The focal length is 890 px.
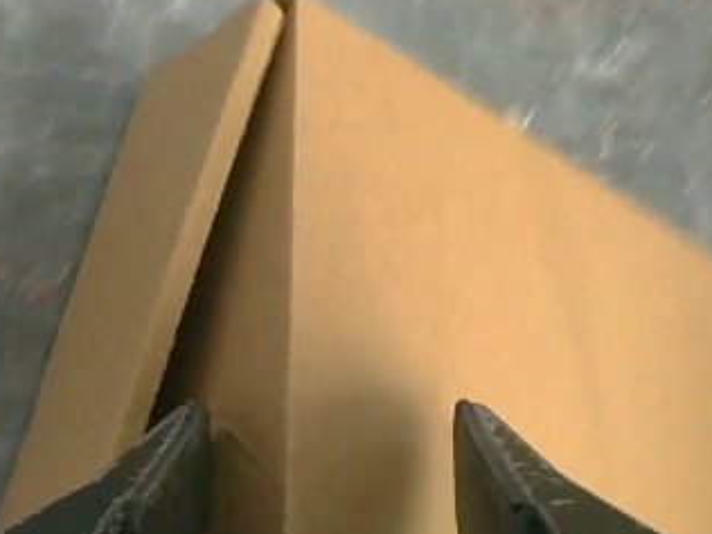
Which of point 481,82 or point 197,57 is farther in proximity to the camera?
point 481,82

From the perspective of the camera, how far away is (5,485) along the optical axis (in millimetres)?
195

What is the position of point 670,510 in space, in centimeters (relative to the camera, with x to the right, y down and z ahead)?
(8.1, 6.3, 22.6)

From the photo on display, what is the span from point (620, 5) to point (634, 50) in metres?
0.02

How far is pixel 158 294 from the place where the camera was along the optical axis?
160 millimetres

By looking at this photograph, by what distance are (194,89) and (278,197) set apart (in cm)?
3.9

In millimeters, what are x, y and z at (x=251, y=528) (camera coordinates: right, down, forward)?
(-17, 43, 142)

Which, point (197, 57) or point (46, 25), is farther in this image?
point (46, 25)

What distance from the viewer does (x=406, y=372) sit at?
16.3 centimetres

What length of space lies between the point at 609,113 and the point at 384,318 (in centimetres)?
21.4

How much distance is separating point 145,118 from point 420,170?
6.8 cm

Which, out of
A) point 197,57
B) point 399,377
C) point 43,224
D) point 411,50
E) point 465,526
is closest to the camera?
point 465,526

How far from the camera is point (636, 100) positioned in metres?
0.35

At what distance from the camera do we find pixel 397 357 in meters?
0.16

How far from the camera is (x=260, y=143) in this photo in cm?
16.3

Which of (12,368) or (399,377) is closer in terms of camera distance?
(399,377)

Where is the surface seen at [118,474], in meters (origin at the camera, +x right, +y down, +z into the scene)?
(-0.030, 0.026, 0.110)

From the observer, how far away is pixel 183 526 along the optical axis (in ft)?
0.39

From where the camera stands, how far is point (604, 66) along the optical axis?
0.34 m

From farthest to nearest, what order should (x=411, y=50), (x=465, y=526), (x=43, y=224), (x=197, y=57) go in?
(x=411, y=50)
(x=43, y=224)
(x=197, y=57)
(x=465, y=526)

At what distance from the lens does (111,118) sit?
0.721 feet

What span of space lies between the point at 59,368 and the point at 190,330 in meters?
0.04
